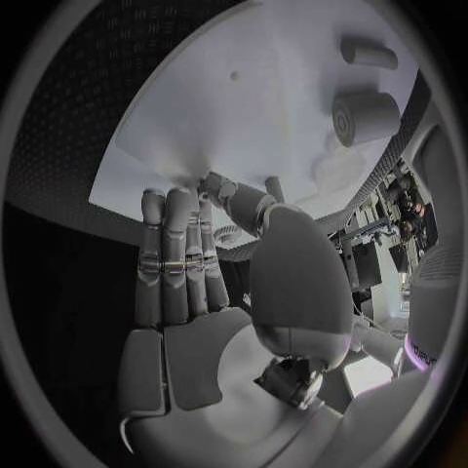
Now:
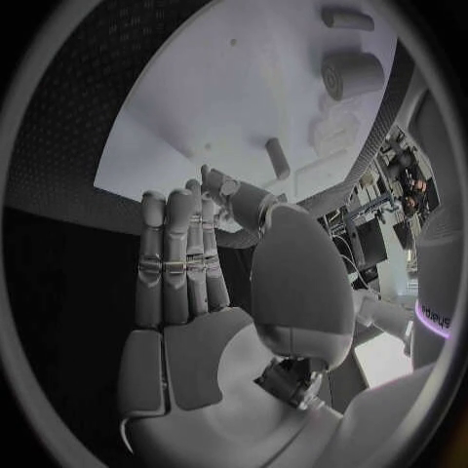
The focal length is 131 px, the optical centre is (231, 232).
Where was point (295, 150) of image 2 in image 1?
[296, 184]
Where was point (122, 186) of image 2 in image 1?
[118, 205]
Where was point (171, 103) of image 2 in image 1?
[165, 138]
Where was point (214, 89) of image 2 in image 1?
[213, 126]
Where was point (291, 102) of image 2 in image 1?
[295, 141]
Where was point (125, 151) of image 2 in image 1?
[120, 176]
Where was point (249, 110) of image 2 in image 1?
[249, 148]
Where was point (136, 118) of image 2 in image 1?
[130, 149]
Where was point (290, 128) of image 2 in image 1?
[292, 165]
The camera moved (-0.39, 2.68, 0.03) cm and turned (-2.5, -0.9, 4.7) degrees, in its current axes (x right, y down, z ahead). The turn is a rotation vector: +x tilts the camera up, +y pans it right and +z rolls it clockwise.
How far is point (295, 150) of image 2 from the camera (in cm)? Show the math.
Same point in image 1: (296, 184)
Lens distortion: too large to triangulate
Depth ≈ 16.2 cm
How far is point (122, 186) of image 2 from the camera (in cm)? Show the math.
Same point in image 1: (118, 205)
Lens distortion: too large to triangulate
Depth ≈ 13.6 cm
